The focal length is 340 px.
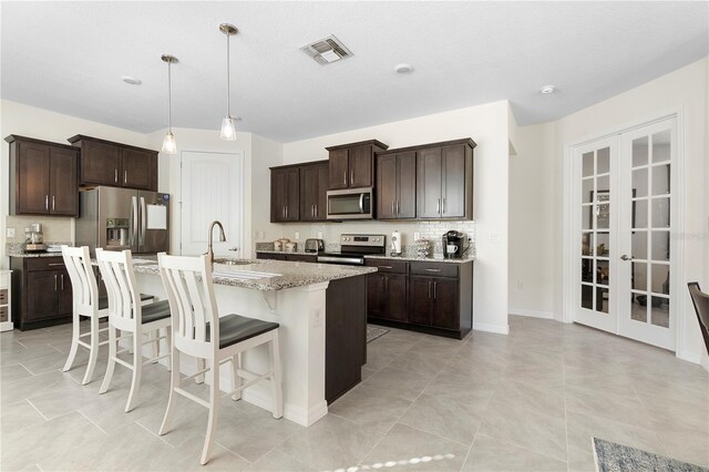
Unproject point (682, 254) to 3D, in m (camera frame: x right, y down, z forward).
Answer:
(3.02, 0.17, 3.12)

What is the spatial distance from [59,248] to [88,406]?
301 centimetres

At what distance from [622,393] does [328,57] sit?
3466mm

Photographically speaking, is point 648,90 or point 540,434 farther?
point 648,90

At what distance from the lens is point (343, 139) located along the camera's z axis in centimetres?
518

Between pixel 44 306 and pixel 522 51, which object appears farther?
pixel 44 306

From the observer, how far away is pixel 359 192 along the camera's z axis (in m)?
4.50

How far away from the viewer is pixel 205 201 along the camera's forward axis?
511 centimetres

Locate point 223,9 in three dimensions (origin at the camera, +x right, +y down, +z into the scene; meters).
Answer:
(-0.91, -1.56, 2.35)

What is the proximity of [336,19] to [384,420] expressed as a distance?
8.93ft

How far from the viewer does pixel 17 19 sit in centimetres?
246

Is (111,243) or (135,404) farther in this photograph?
(111,243)

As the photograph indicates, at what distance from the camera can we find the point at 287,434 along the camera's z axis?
6.26 feet

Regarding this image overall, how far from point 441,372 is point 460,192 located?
201 centimetres

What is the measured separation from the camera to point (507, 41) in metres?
2.69

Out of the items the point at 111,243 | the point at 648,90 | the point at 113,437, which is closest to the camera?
the point at 113,437

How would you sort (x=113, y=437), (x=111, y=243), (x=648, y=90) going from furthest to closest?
(x=111, y=243)
(x=648, y=90)
(x=113, y=437)

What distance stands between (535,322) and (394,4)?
155 inches

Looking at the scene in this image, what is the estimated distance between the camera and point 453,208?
3.92 metres

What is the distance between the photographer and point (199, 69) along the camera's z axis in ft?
10.5

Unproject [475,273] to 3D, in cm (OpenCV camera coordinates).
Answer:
(147, 45, 411)

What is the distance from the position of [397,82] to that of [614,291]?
335 cm

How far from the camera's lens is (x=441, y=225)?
438 cm
